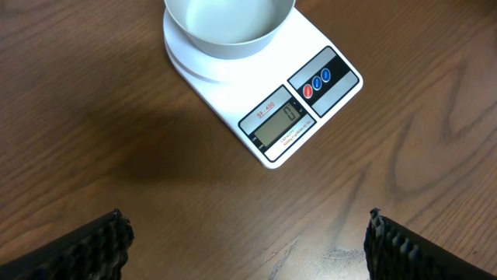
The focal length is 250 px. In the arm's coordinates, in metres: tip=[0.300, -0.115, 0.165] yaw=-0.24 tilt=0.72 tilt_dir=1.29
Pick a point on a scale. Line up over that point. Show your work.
Scale: at (267, 89)
Going straight down, the gripper lands at: (243, 215)
Offset right in the image ≈ 0.023 m
Offset up in the image ≈ 0.129 m
Image right, in the arm's axes = (cos(yaw), sin(yaw)) = (cos(-0.24), sin(-0.24)) = (0.971, -0.238)
Image up, in the arm's axes = (-sin(yaw), cos(yaw)) = (0.238, 0.971)
Move = offset right × image right + offset up × image up = 0.023 × (0.971, -0.238) + 0.129 × (0.238, 0.971) = (0.053, 0.120) m
Goal = tip + move = (0.300, -0.115) + (0.053, 0.120) = (0.353, 0.005) m
Distance to move = √(0.053² + 0.120²) = 0.131 m
Lined up before moving (within 0.02 m)? 0.131 ≥ 0.02, so no
